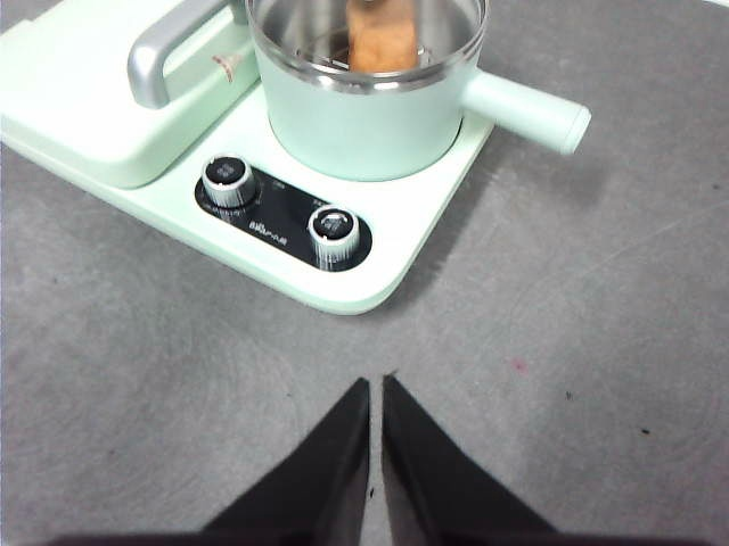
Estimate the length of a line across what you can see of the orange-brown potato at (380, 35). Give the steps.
Physical size ≈ 4.7 cm
Edge pixels: (348, 37), (415, 34)
Apparent size = sqrt((415 - 348)^2 + (37 - 34)^2) = 67 px
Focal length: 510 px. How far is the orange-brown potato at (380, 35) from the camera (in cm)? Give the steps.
Distance from the camera = focal length * physical size / apparent size = 510 * 4.7 / 67 = 35.8 cm
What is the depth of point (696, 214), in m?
0.44
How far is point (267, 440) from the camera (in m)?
0.33
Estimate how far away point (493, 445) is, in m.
0.34
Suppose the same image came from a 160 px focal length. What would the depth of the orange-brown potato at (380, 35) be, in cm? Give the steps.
Distance from the camera = focal length * physical size / apparent size = 160 * 4.7 / 67 = 11.2 cm
